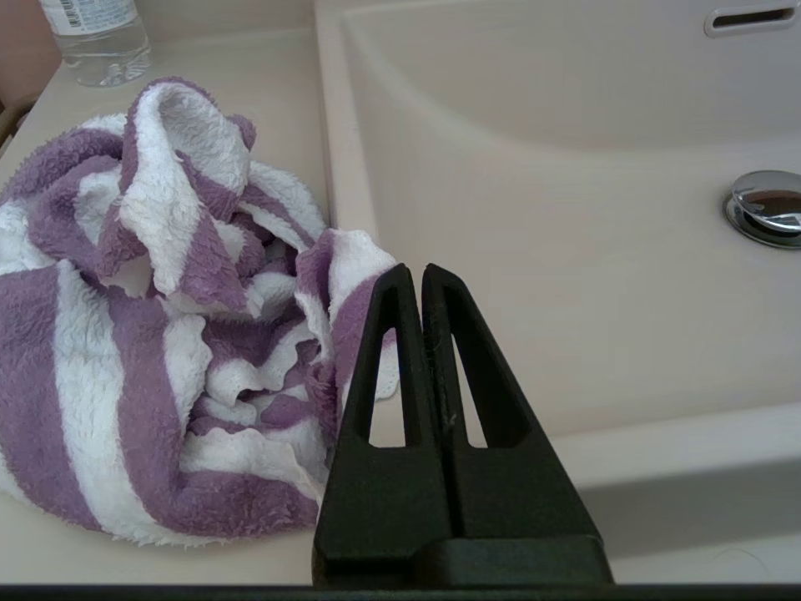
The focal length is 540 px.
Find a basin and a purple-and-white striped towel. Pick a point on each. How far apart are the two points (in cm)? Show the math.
Basin: pixel (585, 275), depth ≈ 32.5 cm
Purple-and-white striped towel: pixel (151, 351), depth ≈ 19.0 cm
Difference across the image ≈ 20.9 cm
Depth difference = 32.5 - 19.0 = 13.5 cm
Straight-line distance = √(difference across the image² + depth difference²) = √(20.9² + 13.5²) = 24.9 cm
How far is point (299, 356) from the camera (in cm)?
20.2
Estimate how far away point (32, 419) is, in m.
0.18
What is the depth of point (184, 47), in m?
0.45
